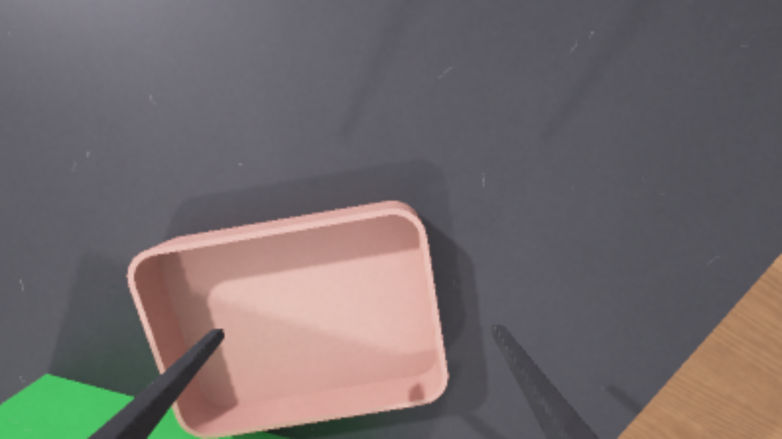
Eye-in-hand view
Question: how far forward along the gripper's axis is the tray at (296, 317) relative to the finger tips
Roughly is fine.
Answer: 8 cm

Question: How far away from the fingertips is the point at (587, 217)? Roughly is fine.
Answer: 15 cm

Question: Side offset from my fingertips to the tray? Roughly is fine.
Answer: Left 4 cm

